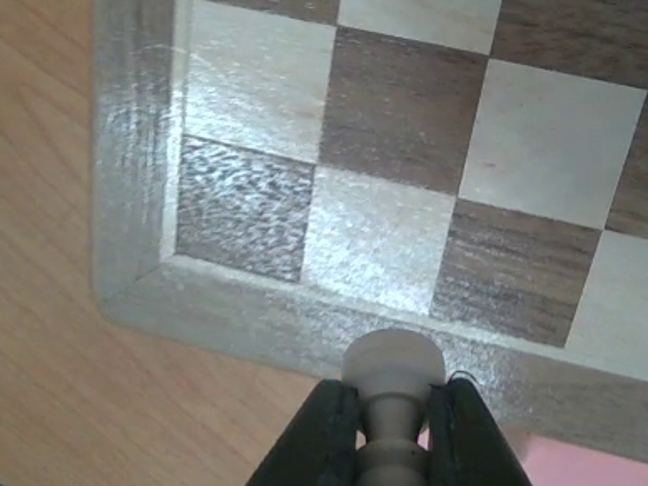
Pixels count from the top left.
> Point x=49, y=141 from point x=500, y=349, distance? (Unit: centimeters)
13.1 centimeters
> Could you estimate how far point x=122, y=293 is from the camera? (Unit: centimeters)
16.8 centimeters
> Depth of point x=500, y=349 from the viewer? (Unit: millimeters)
147 millimeters
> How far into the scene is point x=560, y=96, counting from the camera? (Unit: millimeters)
121 millimeters
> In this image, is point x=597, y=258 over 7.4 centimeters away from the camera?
Yes
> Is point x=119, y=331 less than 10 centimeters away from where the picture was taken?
No
